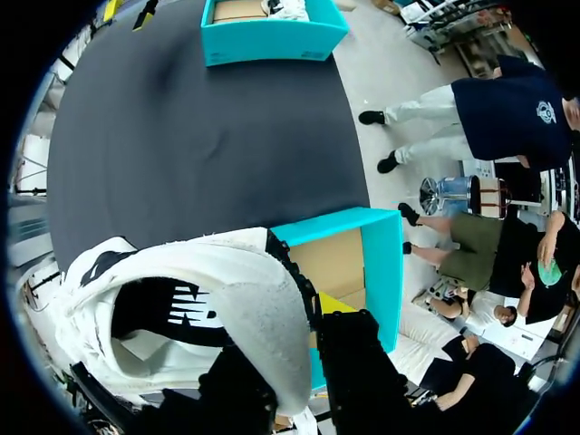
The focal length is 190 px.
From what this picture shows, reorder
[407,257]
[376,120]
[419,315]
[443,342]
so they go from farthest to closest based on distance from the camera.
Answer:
[407,257] > [376,120] > [419,315] > [443,342]

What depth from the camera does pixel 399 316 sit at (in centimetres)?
35.1

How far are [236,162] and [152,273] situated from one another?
0.314 m

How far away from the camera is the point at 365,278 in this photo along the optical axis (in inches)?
18.10

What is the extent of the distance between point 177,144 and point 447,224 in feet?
4.935

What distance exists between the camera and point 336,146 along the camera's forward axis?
402 mm

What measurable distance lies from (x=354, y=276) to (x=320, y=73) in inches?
20.53

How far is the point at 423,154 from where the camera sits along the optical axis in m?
0.988

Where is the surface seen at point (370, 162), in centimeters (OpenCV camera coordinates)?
(50.3, -46.1, 134.4)

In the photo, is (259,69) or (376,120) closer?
(259,69)

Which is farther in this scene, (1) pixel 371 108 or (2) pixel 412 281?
(2) pixel 412 281

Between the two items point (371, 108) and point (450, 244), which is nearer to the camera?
point (371, 108)

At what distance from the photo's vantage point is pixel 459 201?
1.465 metres

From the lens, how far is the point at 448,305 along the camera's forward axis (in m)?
1.358

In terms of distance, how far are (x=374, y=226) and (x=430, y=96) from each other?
0.923m

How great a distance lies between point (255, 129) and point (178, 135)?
0.164m

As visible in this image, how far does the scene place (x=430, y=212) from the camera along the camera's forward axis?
1.625 meters

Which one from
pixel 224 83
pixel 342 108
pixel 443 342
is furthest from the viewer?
pixel 443 342

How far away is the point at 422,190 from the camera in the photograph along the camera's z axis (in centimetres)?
157.8

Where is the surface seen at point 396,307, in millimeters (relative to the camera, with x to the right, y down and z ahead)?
(201, 185, 352)

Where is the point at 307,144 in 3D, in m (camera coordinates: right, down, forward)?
(0.007, -0.167, 0.381)

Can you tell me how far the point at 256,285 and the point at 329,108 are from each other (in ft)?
1.435

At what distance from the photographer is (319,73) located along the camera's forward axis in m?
0.367
